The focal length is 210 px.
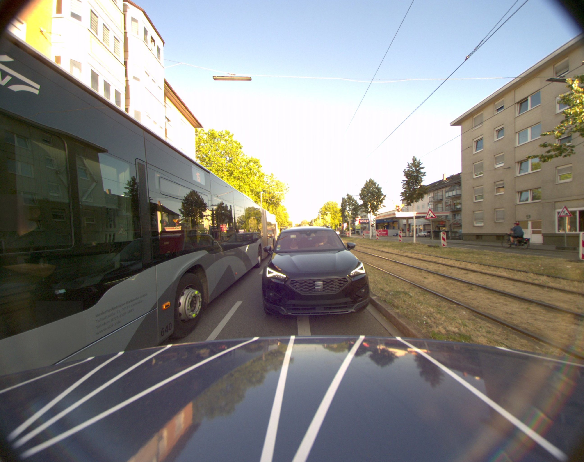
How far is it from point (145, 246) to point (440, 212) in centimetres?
5239

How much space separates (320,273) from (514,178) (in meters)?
26.1

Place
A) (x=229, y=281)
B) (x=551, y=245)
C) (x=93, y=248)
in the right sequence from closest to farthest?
(x=93, y=248), (x=229, y=281), (x=551, y=245)

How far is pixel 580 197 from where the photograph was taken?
575 inches

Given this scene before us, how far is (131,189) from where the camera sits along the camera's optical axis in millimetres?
2064

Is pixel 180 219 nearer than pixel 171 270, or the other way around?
pixel 171 270

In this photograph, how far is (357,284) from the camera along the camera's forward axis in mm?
3183

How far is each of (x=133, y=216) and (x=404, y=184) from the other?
19.7 m

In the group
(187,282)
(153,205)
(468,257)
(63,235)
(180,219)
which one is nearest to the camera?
(63,235)

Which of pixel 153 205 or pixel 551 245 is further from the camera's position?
pixel 551 245

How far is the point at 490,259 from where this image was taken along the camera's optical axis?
9.88 m

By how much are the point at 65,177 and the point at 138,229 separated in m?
0.75

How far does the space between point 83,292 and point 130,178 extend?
115 cm

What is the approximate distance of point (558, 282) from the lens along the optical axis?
5976mm

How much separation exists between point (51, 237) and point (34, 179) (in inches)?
15.3

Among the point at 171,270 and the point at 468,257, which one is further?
the point at 468,257

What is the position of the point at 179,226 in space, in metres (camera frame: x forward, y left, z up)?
(7.17, 3.98, 0.22)

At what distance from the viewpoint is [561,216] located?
44.9 ft

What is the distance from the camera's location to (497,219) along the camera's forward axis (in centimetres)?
2061

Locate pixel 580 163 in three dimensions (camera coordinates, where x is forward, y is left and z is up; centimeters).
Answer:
(1459, -2044, 497)

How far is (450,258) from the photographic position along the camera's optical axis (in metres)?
10.8

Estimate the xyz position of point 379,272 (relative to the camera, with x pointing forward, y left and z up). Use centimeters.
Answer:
(774, -327, -147)

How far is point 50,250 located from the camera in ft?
4.59
